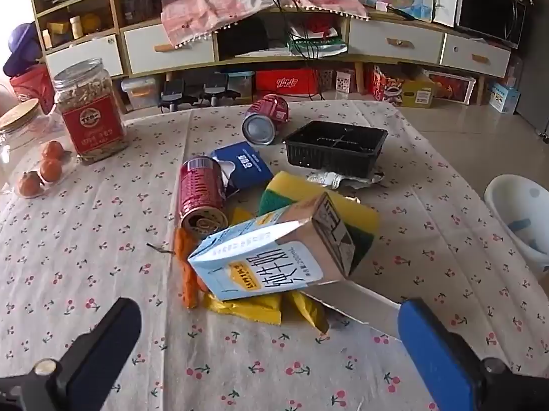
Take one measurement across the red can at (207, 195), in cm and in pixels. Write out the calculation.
Real span ≈ 4.7 cm
Edge pixels: (179, 199), (224, 193)
Apparent span = √((224 - 179)² + (199 - 193)²) = 45 px
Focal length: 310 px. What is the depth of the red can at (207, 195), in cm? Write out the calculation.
Distance = focal length · real span / apparent span = 310 · 4.7 / 45 = 32.4 cm
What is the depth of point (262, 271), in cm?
21.1
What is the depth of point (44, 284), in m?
0.273
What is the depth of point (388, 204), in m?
0.356
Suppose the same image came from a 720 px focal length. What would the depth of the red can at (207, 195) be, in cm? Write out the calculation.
Distance = focal length · real span / apparent span = 720 · 4.7 / 45 = 75.2 cm
